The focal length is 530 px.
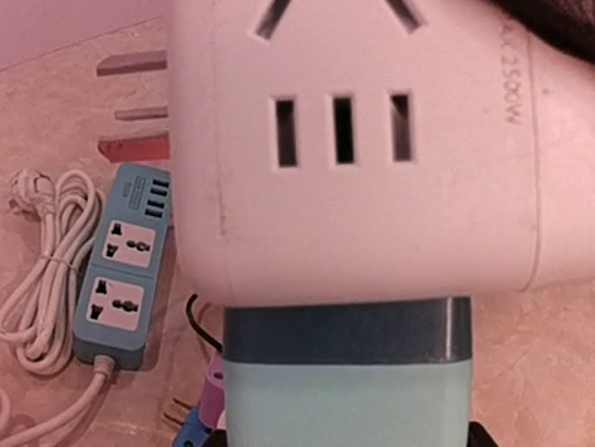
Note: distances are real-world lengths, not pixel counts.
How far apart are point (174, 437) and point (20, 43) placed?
1.540 ft

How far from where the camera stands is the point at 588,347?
16.49 inches

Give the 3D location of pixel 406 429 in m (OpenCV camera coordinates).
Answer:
(0.017, 0.033, 0.078)

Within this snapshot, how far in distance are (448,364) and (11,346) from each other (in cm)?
33.4

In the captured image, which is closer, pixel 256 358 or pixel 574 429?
pixel 256 358

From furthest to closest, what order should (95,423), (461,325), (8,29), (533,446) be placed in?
(8,29), (533,446), (95,423), (461,325)

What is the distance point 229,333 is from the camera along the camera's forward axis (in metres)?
0.084

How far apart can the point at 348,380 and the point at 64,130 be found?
1.570ft

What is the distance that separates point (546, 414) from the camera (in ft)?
1.194

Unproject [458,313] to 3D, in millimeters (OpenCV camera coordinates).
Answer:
(25, 14, 80)

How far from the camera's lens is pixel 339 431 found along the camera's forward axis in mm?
79

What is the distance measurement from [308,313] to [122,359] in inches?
10.91

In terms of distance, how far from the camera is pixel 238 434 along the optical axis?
8.1 centimetres

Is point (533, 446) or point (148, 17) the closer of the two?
point (533, 446)

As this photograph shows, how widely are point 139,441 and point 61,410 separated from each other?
0.054 metres

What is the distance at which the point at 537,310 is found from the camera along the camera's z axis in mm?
440

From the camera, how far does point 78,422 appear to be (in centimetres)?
29.9

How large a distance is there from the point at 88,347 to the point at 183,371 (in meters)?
0.066

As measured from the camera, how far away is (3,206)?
0.399 metres

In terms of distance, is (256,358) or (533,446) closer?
(256,358)

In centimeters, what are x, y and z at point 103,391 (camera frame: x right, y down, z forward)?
(-12.7, 11.0, 31.8)

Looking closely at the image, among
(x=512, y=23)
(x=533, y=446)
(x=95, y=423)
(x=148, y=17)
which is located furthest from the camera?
(x=148, y=17)

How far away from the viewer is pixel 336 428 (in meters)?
0.079
